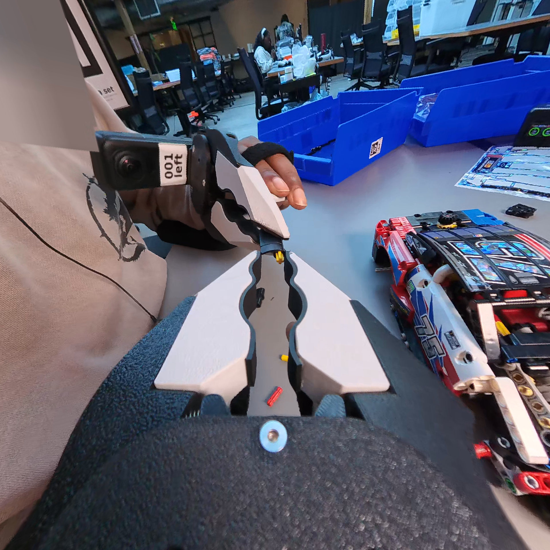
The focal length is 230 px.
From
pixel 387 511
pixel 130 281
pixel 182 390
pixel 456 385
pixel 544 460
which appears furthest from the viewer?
pixel 130 281

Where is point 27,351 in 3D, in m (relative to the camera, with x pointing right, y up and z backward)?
(-0.174, -0.054, -0.162)

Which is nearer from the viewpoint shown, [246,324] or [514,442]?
[246,324]

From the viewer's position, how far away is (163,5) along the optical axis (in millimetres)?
4818

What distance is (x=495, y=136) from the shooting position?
0.48 metres

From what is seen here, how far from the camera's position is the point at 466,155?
1.470 feet

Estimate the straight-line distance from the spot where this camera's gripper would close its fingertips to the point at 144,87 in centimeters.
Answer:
368.4

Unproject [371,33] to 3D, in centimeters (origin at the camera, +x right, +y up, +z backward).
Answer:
(139.9, 351.0, -336.0)

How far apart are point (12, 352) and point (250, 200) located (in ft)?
0.62

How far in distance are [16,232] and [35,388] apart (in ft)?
0.38

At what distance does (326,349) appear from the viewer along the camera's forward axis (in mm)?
74

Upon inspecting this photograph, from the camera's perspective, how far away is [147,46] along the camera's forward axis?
15.915 ft

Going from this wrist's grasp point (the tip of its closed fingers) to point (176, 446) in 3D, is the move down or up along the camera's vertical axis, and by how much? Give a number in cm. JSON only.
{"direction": "down", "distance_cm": 5.0}

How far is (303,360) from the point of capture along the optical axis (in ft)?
0.23

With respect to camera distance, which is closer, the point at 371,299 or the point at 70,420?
the point at 70,420

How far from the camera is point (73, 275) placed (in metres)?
0.21

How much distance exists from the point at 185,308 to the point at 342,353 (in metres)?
0.06

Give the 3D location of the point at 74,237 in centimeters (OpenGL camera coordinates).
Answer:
(-18.9, 3.5, -21.7)

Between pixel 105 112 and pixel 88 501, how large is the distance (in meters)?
0.40

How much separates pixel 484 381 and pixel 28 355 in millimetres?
300

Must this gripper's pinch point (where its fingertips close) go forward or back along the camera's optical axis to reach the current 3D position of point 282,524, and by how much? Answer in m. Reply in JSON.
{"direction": "back", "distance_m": 0.114}

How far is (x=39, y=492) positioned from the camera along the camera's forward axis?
0.15 meters

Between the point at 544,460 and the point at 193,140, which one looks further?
the point at 193,140

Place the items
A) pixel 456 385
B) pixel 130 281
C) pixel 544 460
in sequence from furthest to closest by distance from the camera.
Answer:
pixel 130 281, pixel 456 385, pixel 544 460

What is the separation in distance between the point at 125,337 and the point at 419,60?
13.735 feet

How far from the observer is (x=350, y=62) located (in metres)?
4.34

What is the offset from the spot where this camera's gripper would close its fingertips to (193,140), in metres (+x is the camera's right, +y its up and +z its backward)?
(-0.078, 0.114, -0.068)
